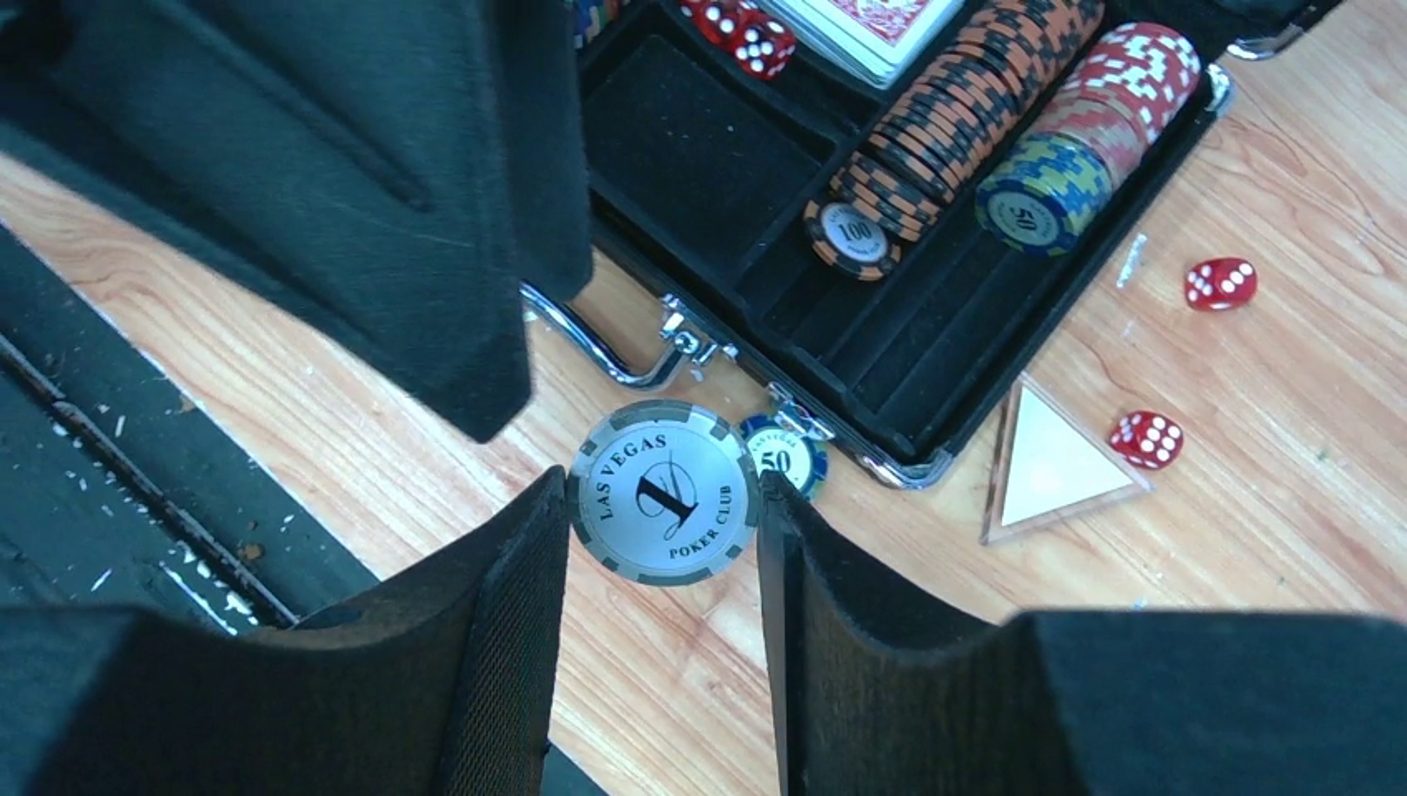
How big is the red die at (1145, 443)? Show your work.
True size: about 2.1 cm
Opposite edges: (1132, 463), (1163, 416)
Size in pixels = sqrt((1163 - 1132)^2 + (463 - 416)^2) = 56 px
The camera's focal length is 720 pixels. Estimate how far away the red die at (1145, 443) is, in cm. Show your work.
Depth = focal length * true size / size in pixels = 720 * 2.1 / 56 = 27.0 cm
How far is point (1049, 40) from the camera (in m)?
0.258
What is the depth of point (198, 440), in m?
0.290
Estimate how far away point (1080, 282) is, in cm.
25.6
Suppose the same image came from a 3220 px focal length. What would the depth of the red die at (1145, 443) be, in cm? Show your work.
Depth = focal length * true size / size in pixels = 3220 * 2.1 / 56 = 120.8 cm
